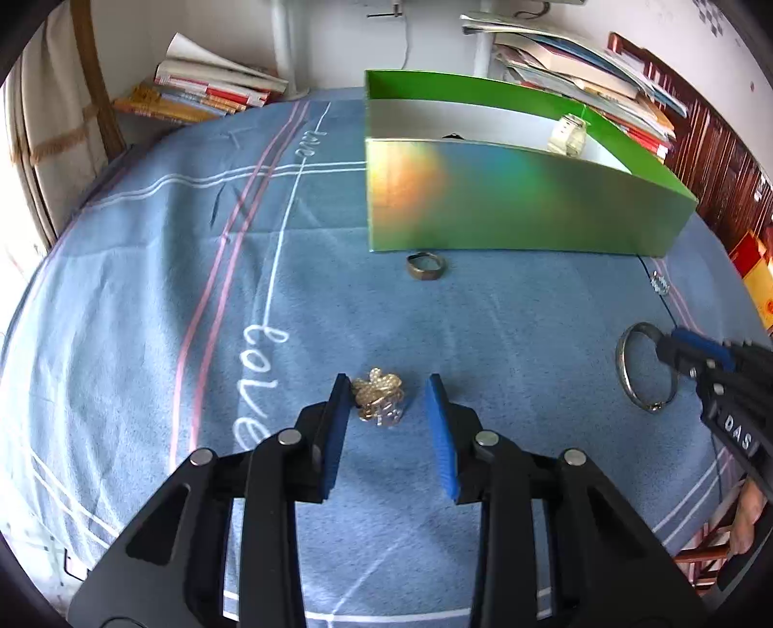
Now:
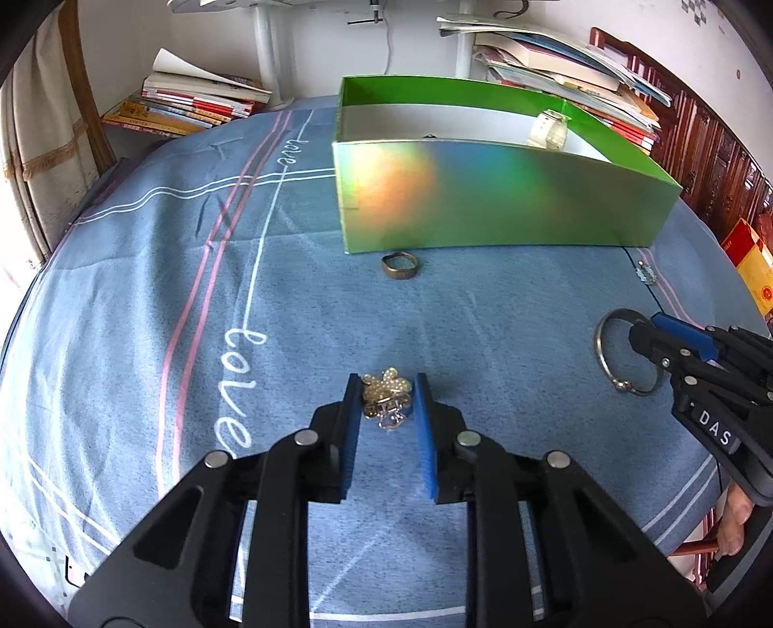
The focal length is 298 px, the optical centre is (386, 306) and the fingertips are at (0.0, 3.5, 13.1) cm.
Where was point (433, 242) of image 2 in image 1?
[458, 244]
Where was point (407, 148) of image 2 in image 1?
[436, 147]
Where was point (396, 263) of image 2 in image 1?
[421, 263]
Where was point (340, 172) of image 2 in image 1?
[372, 168]
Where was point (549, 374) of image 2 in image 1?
[569, 380]
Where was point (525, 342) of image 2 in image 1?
[547, 348]
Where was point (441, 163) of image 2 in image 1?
[467, 164]
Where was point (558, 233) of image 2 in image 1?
[576, 239]
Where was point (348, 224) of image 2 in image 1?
[376, 222]
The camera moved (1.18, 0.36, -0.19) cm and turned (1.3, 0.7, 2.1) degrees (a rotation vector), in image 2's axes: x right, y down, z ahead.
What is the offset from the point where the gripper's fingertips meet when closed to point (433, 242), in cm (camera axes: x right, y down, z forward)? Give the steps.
Match in image 1: (458, 244)
Lens distortion: too large to triangulate
Depth ≈ 17.6 cm
Right of the camera = (x - centre x) * depth / focal length = (433 - 386) * 17.6 / 298 = 2.8 cm
Down from the camera = (y - centre y) * depth / focal length = (242 - 306) * 17.6 / 298 = -3.8 cm
From the fingertips = (right, down, depth) - fingertips = (2.8, -3.8, 17.6) - (0.0, 3.5, 13.1) = (2.8, -7.3, 4.5) cm
Is that point where the fingertips would close? no
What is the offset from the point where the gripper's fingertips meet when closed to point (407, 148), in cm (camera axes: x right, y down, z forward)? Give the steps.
Match in image 1: (436, 147)
Lens distortion: too large to triangulate
Depth ≈ 12.4 cm
Right of the camera ≈ 1.0 cm
Down from the camera ≈ -7.3 cm
From the fingertips = (right, down, depth) - fingertips = (1.0, -7.3, 12.4) - (0.0, 3.5, 13.1) = (1.0, -10.8, -0.7) cm
Is that point where the fingertips would close? no
